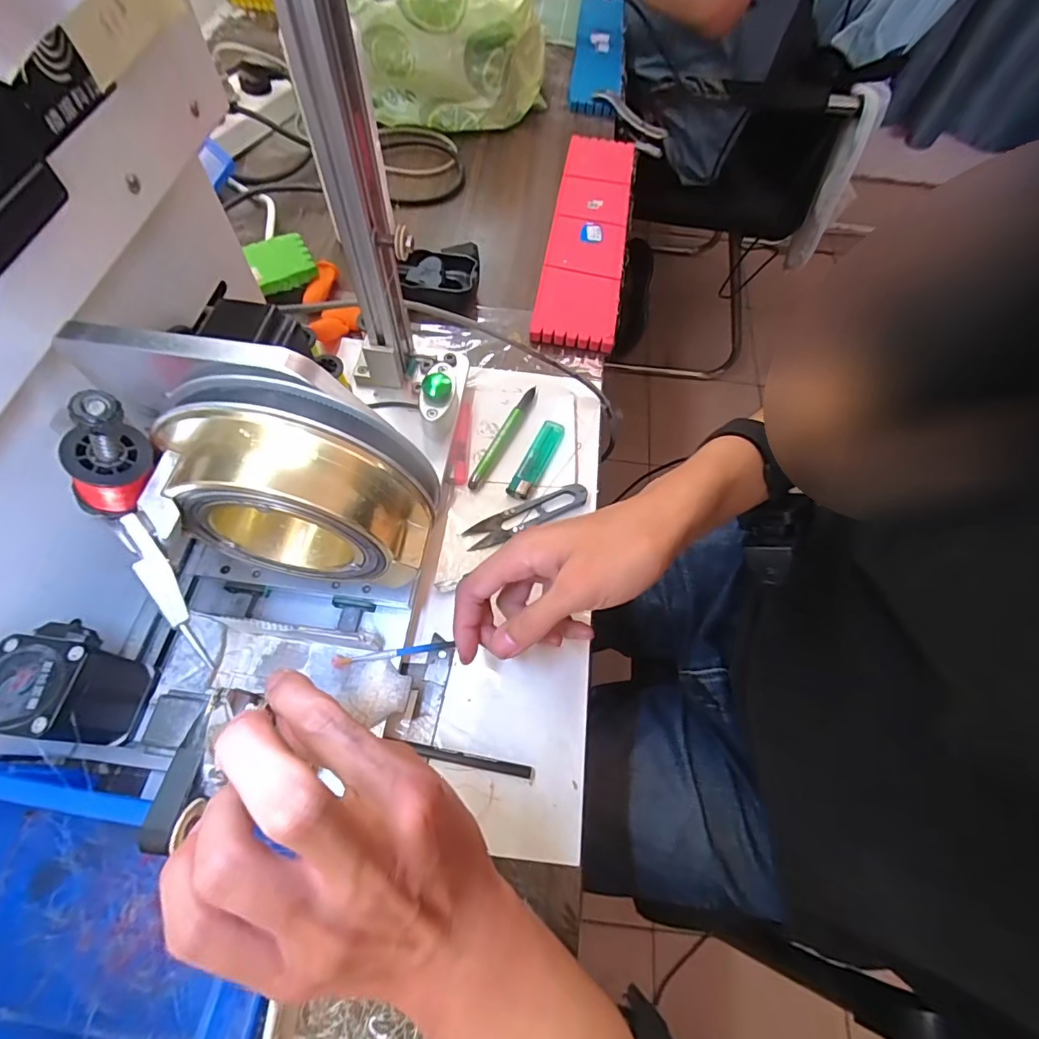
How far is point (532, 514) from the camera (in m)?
0.399
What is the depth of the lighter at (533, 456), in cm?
42.6
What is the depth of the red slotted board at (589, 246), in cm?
55.9
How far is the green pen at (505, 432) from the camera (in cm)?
43.6
